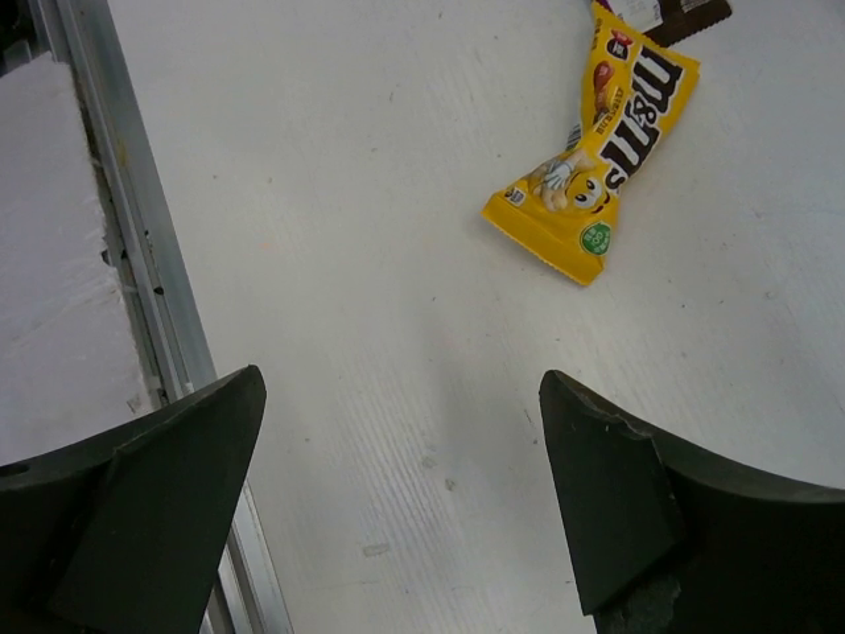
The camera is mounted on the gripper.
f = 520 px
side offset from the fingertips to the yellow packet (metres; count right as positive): +0.070
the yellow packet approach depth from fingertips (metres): 0.114
